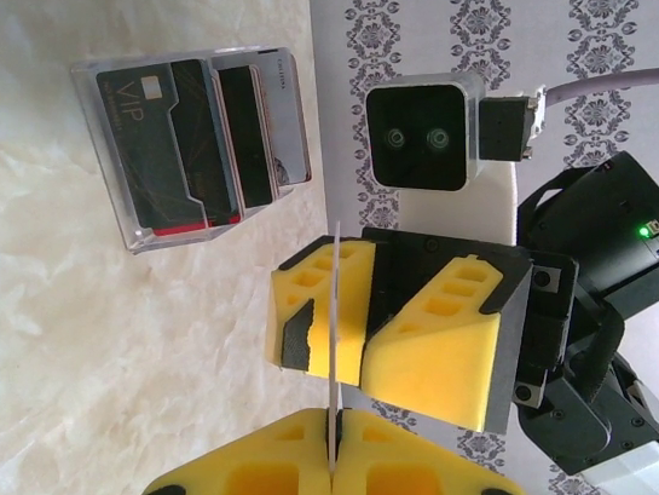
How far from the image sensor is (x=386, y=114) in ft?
0.61

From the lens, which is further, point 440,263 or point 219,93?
point 219,93

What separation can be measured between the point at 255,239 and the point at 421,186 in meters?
0.27

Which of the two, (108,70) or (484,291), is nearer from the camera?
(484,291)

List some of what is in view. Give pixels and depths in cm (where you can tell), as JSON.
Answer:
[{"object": "clear plastic rack", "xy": [198, 149]}, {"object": "table", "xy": [192, 355], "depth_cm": 34.2}]

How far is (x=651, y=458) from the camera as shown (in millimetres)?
259

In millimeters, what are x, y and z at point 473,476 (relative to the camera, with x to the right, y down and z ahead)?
(20, 31, 64)

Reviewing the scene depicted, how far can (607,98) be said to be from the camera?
1.850ft

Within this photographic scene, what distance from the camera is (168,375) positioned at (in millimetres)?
313

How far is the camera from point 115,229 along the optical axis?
0.27m

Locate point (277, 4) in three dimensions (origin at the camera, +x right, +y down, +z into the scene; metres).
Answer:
(-0.054, -0.254, 0.503)

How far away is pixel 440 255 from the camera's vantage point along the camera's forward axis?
0.19 meters

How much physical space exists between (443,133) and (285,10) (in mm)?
418

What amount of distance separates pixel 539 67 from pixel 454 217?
47.9cm

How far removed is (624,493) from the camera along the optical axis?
274mm

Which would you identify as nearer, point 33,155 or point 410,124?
point 410,124

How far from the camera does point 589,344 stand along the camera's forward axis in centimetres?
24.4

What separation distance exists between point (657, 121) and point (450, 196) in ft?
1.67
